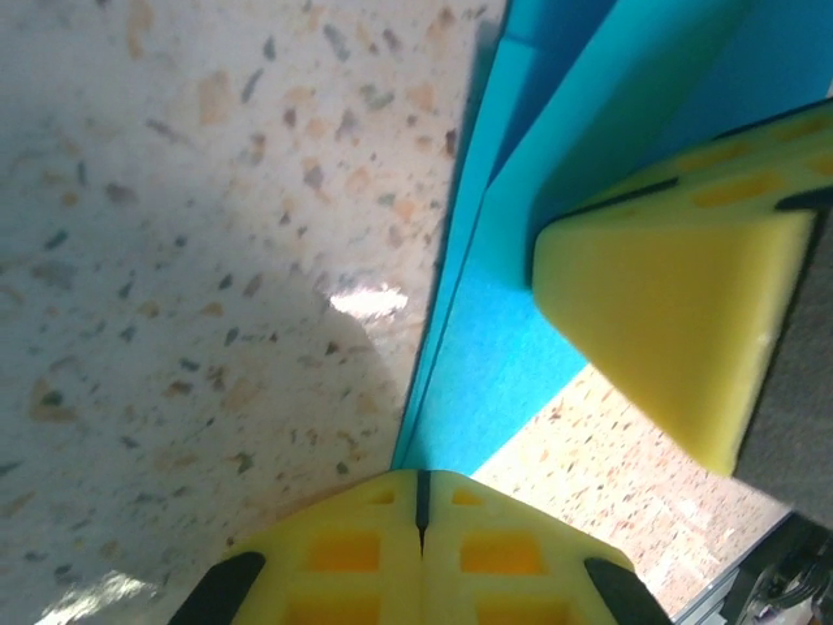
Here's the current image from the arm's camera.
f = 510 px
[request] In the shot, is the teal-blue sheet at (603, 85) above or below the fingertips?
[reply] In the shot, the teal-blue sheet at (603, 85) is above the fingertips.
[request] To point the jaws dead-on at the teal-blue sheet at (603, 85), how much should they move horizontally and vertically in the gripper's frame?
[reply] In the plane at right angles to the fingers, the tool must move to align with the teal-blue sheet by 2.7 cm to the right and 6.9 cm up.
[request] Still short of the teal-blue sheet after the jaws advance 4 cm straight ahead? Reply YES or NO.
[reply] NO
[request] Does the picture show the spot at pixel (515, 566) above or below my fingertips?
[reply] In the picture, the spot at pixel (515, 566) is below the fingertips.
